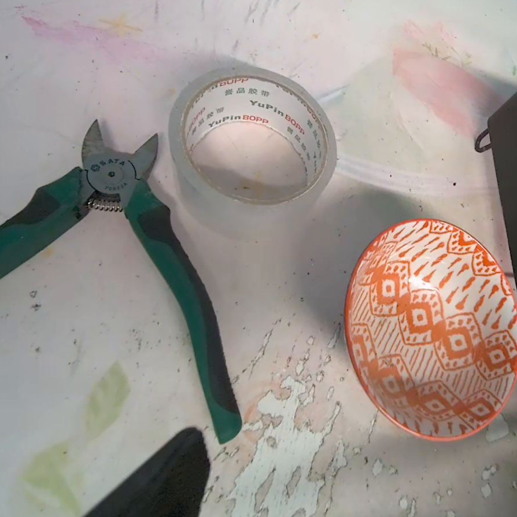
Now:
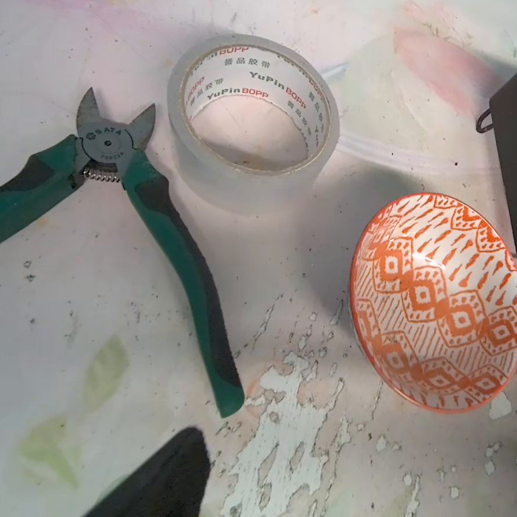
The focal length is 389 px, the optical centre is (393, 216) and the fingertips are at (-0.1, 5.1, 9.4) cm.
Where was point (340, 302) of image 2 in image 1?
[337, 326]
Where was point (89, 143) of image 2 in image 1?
[93, 174]
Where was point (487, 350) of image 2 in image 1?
[483, 374]
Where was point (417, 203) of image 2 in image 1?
[413, 229]
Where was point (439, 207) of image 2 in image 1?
[434, 232]
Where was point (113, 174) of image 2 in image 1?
[116, 204]
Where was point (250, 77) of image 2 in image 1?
[250, 105]
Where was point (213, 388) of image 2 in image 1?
[211, 413]
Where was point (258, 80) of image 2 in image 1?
[258, 108]
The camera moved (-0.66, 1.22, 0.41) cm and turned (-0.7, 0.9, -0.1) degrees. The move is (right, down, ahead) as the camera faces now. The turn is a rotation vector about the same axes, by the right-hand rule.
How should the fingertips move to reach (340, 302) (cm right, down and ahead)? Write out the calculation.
In image 1: (337, 326)
Lens distortion: small, but non-square pixels can throw off triangulation
Depth by eye ≈ 25.3 cm
Right of the camera ≈ -3.4 cm
Down from the camera ≈ 5.2 cm
From the fingertips = (right, down, depth) - fingertips = (-3.4, 5.2, 25.3) - (-0.1, 5.1, 9.4) = (-3.3, 0.1, 15.9) cm
Between the fingers? no
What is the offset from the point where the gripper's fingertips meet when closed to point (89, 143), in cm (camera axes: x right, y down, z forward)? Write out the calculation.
In image 1: (93, 174)
Lens distortion: small
Corrected for the turn = (93, 174) rotated by (0.7, -0.9, 0.1) degrees = (83, 168)
Shift in y = 168 - 143 = 25 px
Pixels from centre = 168 - 216 = -48 px
Depth = (focal length × move down - pixels from centre × move ahead) / shift = (389 × 1.22 - (-48) × 0.41) / 25 = (474.58 - (-19.68)) / 25 = 494.26 / 25 = 19.8 cm
Right of the camera = (x - centre x) × depth / focal length = (89 - 393) × 19.8 / 389 = -15.5 cm
Down from the camera = (y - centre y) × depth / focal length = (143 - 216) × 19.8 / 389 = -3.7 cm
From the fingertips = (right, down, depth) - fingertips = (-15.5, -3.7, 19.8) - (-0.1, 5.1, 9.4) = (-15.4, -8.8, 10.4) cm
Between the fingers? no
